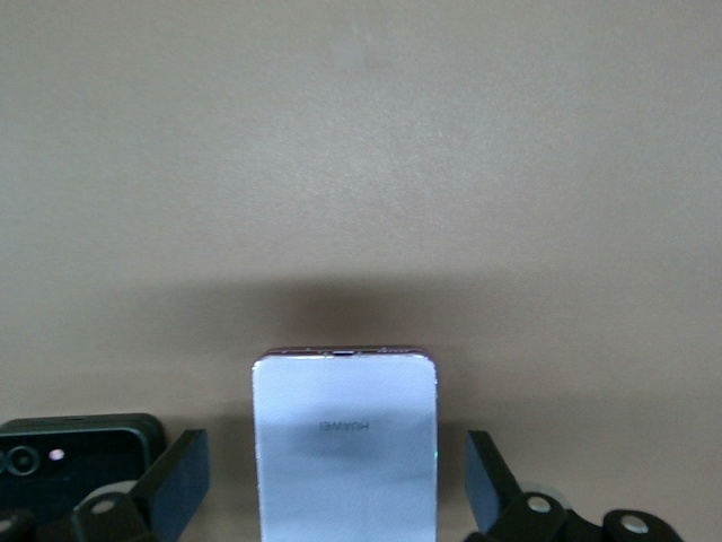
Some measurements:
**To aim at the small squarish black phone @ (61, 457), must I shift up or down in what my camera sees?
[A] down
[B] up**
A

**Where does the small squarish black phone @ (61, 457) sit laterally compared with the fingertips?
[A] left: 11 centimetres
[B] right: 11 centimetres**
A

**How far ahead of the fingertips is the small squarish black phone @ (61, 457), measured along the gripper's pointing direction? Give it in centimetres. Roughly is fine.**
1 centimetre.

